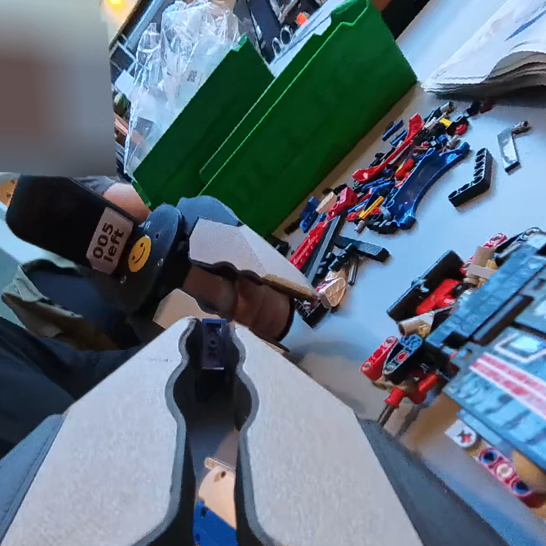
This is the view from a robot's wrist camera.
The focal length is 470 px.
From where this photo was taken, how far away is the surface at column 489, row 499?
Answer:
17.1 cm
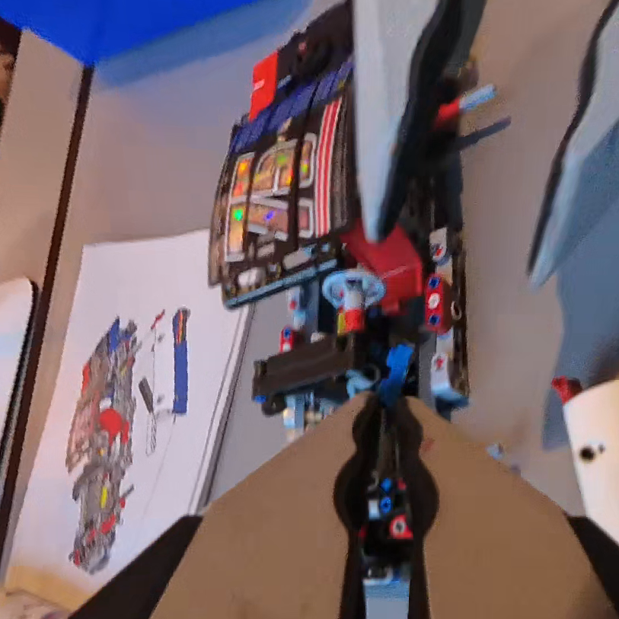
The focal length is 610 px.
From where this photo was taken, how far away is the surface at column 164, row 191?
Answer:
46.6 cm
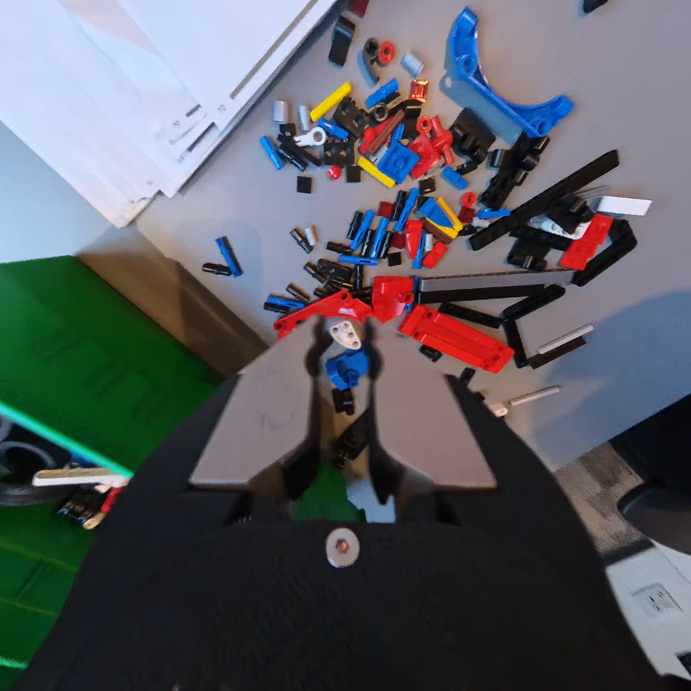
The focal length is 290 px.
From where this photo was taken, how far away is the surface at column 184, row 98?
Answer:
13.1 cm
